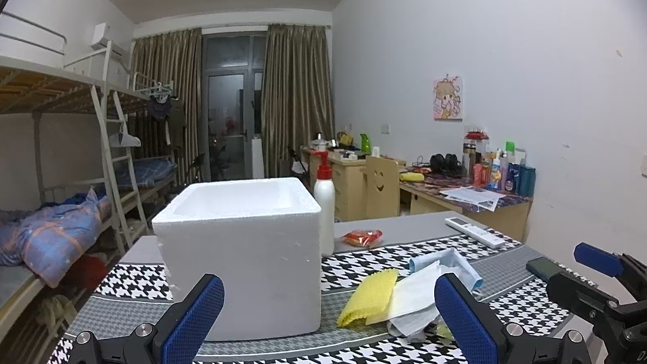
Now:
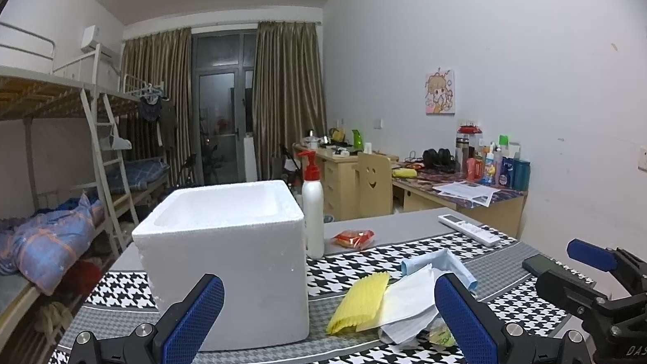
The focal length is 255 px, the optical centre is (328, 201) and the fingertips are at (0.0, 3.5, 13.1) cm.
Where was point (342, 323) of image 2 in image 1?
[352, 315]
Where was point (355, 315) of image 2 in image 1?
[365, 308]
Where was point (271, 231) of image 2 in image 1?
[289, 222]
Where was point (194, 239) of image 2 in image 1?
[214, 228]
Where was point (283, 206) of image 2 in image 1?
[300, 200]
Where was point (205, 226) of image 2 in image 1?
[226, 215]
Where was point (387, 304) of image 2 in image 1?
[396, 298]
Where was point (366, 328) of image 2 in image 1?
[375, 321]
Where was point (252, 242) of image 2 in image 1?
[267, 235]
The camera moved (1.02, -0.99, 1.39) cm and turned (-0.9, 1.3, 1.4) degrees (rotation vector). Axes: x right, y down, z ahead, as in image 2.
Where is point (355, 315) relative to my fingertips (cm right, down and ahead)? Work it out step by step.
Same point in image 1: (365, 308)
Lens distortion: too large to triangulate
Depth ≈ 26.9 cm
Right of the camera ≈ 3.1 cm
Down from the camera ≈ 13.1 cm
From the fingertips = (right, down, depth) − fingertips = (3.1, 13.1, 26.9) − (0.0, 3.5, 13.1) = (3.1, 9.6, 13.8) cm
Between the fingers? no
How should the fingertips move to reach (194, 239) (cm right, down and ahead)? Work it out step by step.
Same point in image 1: (214, 228)
Lens distortion: too large to triangulate
Depth ≈ 20.6 cm
Right of the camera ≈ -12.1 cm
Down from the camera ≈ 3.4 cm
From the fingertips = (right, down, depth) − fingertips = (-12.1, 3.4, 20.6) − (0.0, 3.5, 13.1) = (-12.1, -0.1, 7.5) cm
Between the fingers? no
